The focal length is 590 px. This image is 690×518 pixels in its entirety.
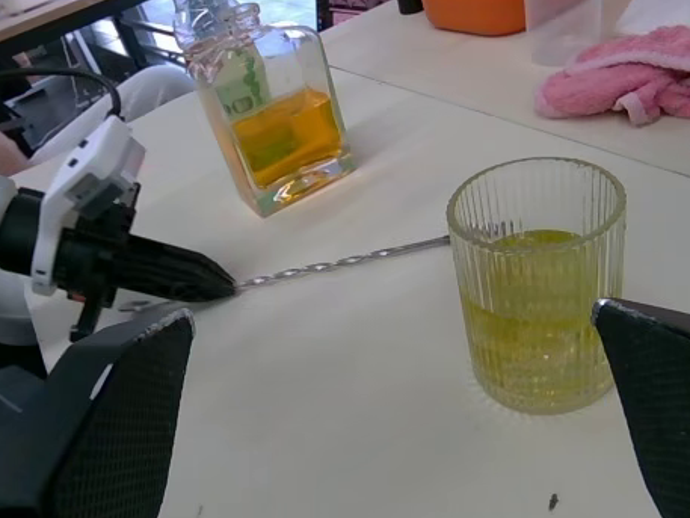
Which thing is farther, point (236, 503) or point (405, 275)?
point (405, 275)

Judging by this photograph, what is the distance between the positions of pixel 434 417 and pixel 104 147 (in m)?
0.223

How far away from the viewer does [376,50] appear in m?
0.700

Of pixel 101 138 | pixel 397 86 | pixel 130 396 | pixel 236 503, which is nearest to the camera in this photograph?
pixel 130 396

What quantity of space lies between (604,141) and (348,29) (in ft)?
1.526

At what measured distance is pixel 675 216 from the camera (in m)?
0.346

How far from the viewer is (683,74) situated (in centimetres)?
42.8

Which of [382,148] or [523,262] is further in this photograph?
[382,148]

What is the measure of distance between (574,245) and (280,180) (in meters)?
0.282

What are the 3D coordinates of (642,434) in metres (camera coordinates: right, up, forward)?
(0.045, -0.027, 0.090)

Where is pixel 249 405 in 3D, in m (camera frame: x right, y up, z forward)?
(-0.050, -0.077, 0.308)

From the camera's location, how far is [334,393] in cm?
30.2

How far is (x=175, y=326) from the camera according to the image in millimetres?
93

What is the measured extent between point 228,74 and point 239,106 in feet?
0.072

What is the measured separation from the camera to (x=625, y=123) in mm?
441

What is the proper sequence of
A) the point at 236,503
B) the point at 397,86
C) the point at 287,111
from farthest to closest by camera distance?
the point at 397,86
the point at 287,111
the point at 236,503

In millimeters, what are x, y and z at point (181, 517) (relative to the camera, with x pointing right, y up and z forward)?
(-74, -117, 263)

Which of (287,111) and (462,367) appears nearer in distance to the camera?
(462,367)

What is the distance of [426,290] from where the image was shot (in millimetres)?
348

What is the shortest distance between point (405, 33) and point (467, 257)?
553 millimetres

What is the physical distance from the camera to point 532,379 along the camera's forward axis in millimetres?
253

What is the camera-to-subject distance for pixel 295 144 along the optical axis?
447 mm

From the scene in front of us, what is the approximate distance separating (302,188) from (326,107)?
0.208 ft
